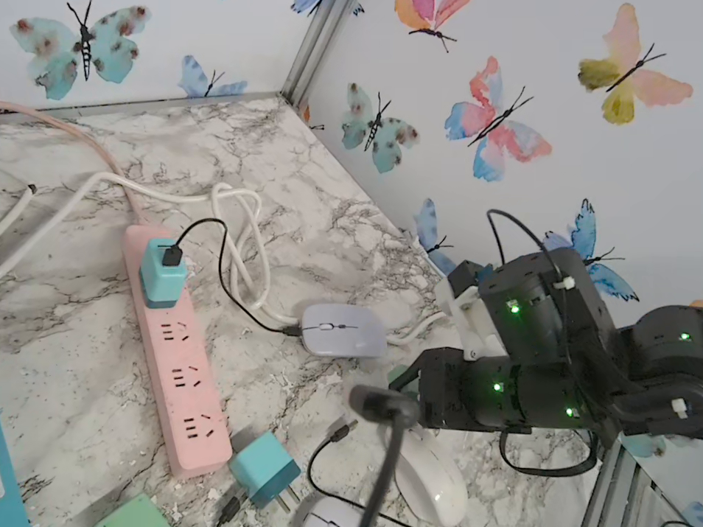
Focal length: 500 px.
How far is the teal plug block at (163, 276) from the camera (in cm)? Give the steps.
Real size ~ 5.5 cm
Edge pixels: (163, 238), (163, 307)
Size in pixels = 307 - 238 = 69 px
Depth = focal length * real size / size in pixels = 500 * 5.5 / 69 = 39.9 cm
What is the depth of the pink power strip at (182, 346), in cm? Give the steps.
Real size ~ 4.9 cm
Edge pixels: (147, 354), (205, 341)
Size in pixels = sqrt((205 - 147)**2 + (354 - 341)**2) = 59 px
Depth = focal length * real size / size in pixels = 500 * 4.9 / 59 = 41.5 cm
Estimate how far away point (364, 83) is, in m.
0.806
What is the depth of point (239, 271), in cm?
55.0
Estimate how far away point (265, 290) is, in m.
0.527
